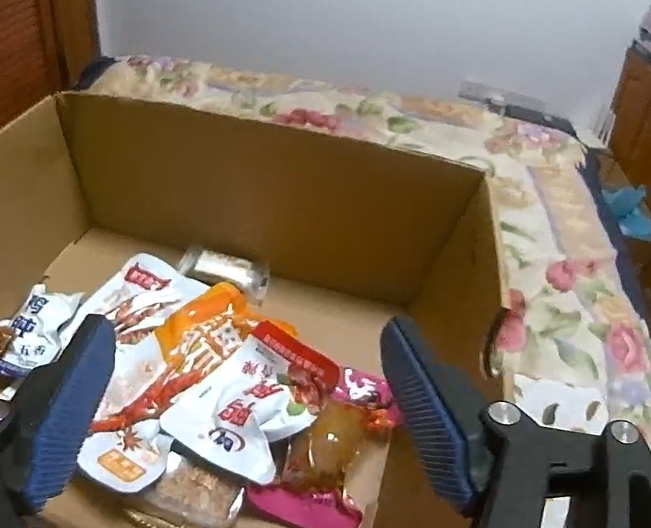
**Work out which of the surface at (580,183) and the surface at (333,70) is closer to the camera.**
The surface at (580,183).

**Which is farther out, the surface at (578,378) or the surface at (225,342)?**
The surface at (578,378).

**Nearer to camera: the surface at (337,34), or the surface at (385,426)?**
The surface at (385,426).

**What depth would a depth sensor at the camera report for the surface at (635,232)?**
134 centimeters.

